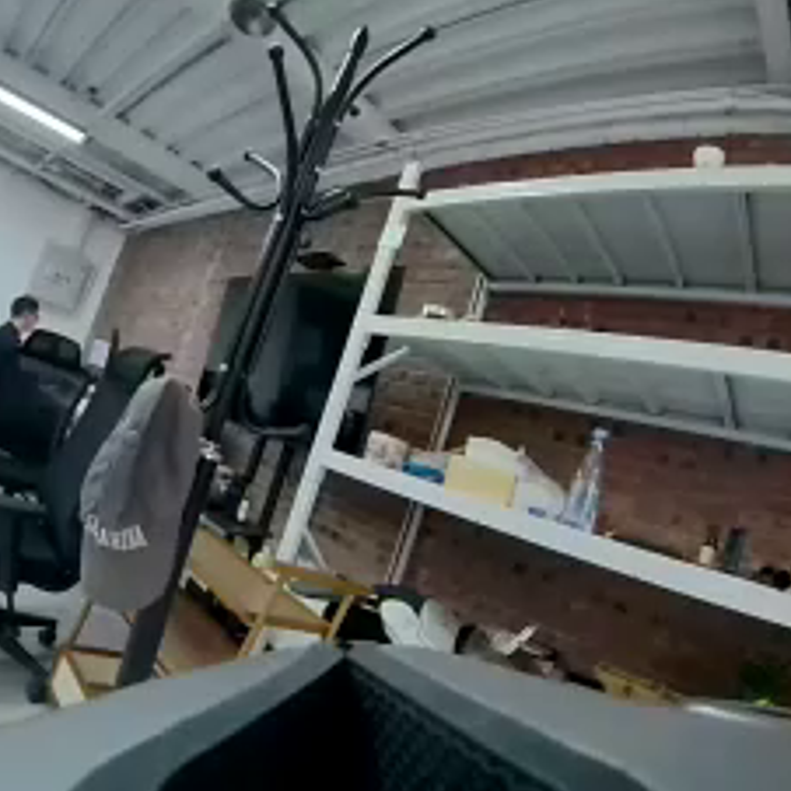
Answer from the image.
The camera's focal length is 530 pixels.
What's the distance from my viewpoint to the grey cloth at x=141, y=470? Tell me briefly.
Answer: Its depth is about 22.8 inches.
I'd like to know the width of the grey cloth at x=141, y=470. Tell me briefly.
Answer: 4.5 inches, roughly.
